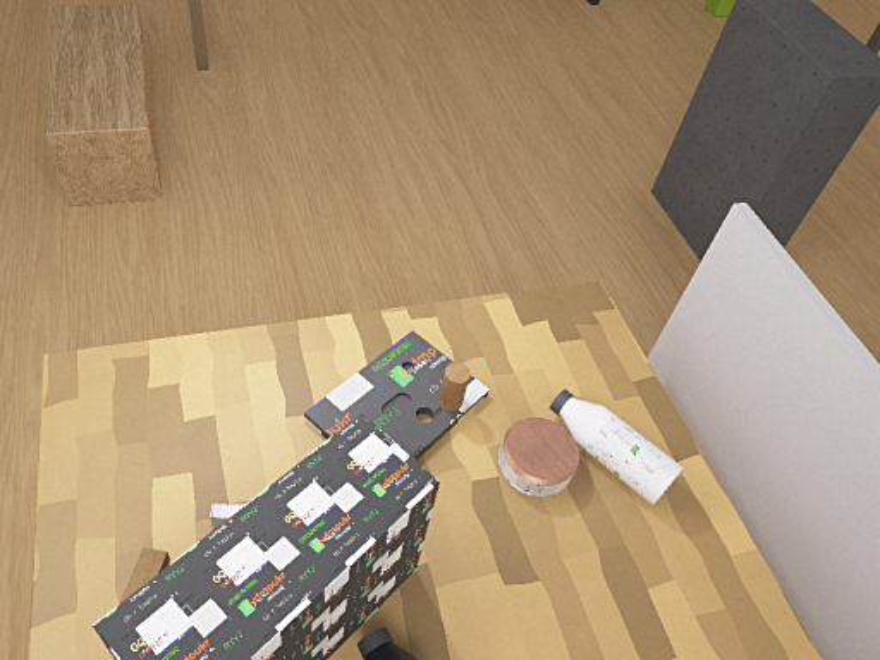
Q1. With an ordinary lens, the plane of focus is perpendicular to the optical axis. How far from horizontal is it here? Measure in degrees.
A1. 41°

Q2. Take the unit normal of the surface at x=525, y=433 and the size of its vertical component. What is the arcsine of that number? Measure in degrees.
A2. 89°

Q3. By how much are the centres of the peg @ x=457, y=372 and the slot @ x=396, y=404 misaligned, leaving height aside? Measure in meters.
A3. 0.063 m

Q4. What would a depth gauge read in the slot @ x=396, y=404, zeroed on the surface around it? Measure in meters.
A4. 0.005 m

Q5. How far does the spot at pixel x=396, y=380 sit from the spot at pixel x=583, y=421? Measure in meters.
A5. 0.219 m

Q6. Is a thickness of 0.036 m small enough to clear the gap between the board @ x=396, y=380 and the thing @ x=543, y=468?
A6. yes

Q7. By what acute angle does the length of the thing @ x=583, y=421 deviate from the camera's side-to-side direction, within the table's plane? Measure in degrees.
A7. 43°

